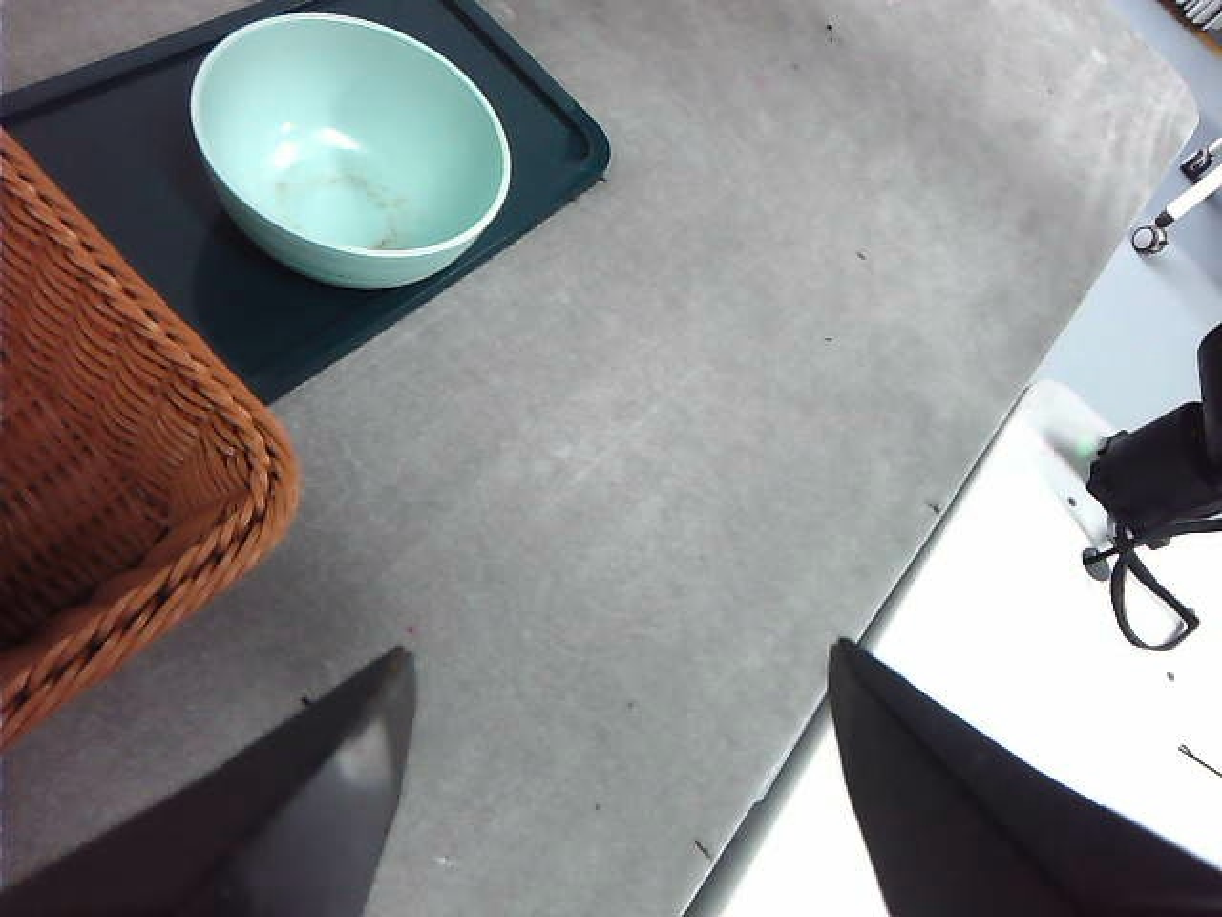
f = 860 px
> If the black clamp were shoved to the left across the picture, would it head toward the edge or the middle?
the middle
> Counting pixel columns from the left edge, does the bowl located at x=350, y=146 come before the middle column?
yes
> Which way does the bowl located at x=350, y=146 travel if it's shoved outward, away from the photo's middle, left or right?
left
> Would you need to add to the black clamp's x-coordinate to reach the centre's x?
no
